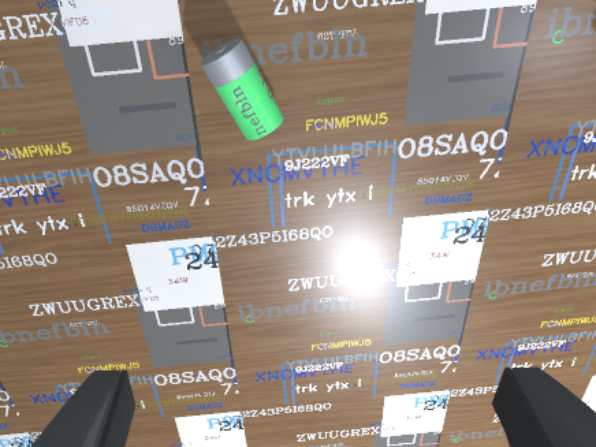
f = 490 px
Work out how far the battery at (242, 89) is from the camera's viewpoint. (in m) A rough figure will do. I'd say 0.26 meters.
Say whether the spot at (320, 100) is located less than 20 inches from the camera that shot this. Yep.
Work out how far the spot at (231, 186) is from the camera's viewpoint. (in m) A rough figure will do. I'd estimate 0.32 meters.
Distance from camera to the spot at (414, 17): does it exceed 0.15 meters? Yep.
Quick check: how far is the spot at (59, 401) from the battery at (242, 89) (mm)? About 329 millimeters.
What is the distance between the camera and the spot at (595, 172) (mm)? Depth: 355 millimeters.
